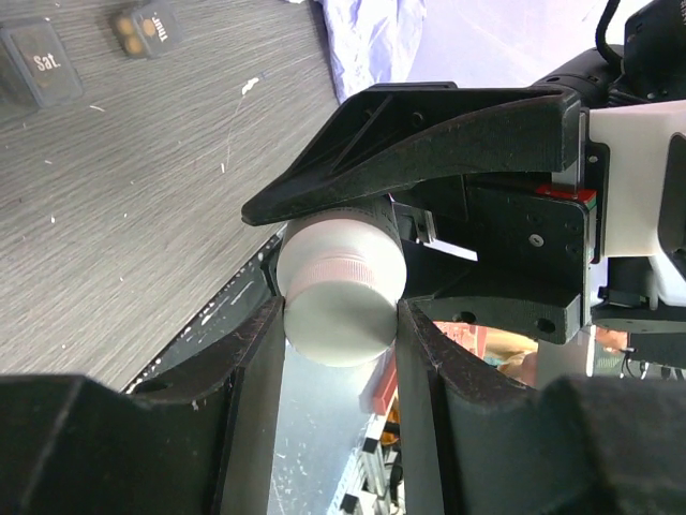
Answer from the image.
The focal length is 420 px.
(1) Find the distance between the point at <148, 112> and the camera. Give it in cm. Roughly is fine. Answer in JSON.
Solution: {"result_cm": 30}
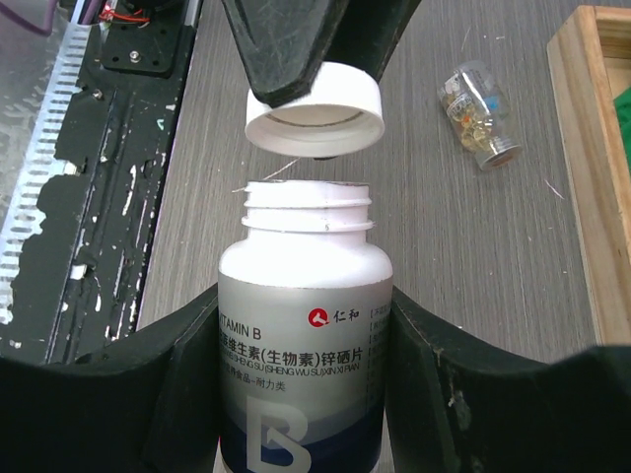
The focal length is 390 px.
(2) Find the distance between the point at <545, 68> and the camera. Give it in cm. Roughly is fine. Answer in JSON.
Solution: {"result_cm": 42}
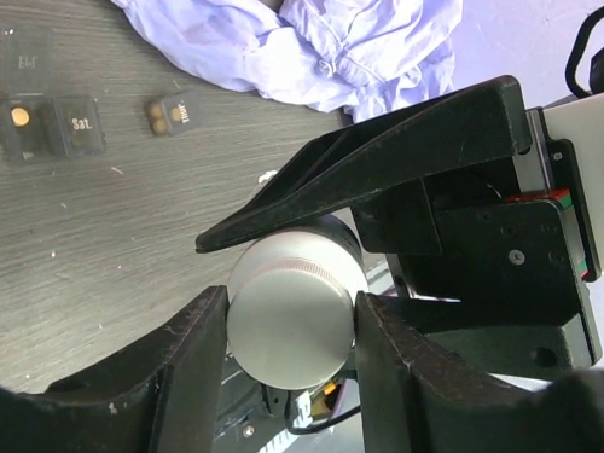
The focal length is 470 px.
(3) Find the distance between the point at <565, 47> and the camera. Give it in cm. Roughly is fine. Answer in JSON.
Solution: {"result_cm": 61}
